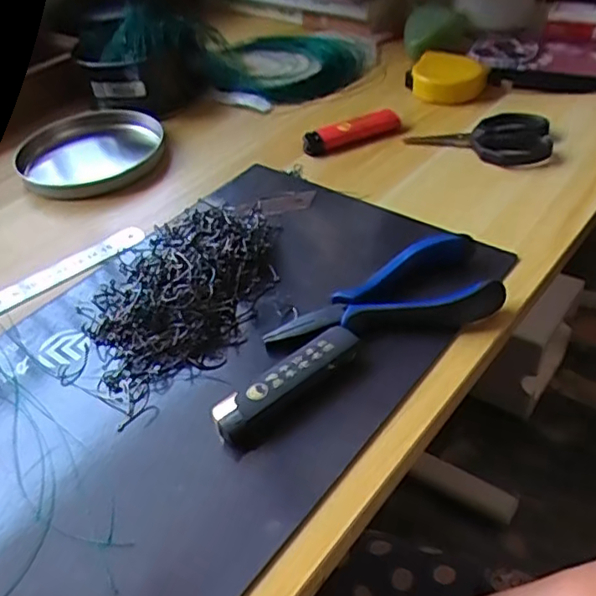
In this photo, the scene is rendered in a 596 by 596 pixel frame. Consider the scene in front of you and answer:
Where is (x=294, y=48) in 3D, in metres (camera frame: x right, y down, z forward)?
(-0.004, -0.244, 0.589)

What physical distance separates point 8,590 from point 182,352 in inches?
4.88

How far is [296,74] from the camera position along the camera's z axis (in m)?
0.541

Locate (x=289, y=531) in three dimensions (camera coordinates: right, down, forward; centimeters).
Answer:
(-0.3, 9.1, 23.5)

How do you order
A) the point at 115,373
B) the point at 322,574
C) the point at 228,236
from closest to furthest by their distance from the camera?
the point at 322,574
the point at 115,373
the point at 228,236

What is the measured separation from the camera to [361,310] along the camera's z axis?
0.300 m

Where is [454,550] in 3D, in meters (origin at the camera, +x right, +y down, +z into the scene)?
(0.275, 0.445, 1.062)

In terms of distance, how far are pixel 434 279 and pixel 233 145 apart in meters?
0.214

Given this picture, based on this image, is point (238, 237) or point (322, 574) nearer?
point (322, 574)

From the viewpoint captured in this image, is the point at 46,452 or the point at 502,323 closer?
the point at 46,452

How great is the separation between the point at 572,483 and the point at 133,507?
109.5 centimetres

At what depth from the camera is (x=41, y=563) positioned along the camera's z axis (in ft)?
0.764

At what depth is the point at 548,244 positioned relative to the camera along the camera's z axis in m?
0.363

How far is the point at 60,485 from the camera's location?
25.8cm

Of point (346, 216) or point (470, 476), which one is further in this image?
point (470, 476)

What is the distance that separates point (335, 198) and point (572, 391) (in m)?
1.074

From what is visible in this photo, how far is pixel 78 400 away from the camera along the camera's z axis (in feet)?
0.959

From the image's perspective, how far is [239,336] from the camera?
0.318 m

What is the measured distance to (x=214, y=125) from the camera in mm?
498

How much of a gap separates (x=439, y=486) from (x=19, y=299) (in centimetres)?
91.0

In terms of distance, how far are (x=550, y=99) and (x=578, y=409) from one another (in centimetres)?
93.6

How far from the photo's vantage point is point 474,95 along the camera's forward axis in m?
0.485

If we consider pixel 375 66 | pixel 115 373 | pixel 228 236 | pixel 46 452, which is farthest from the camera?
pixel 375 66
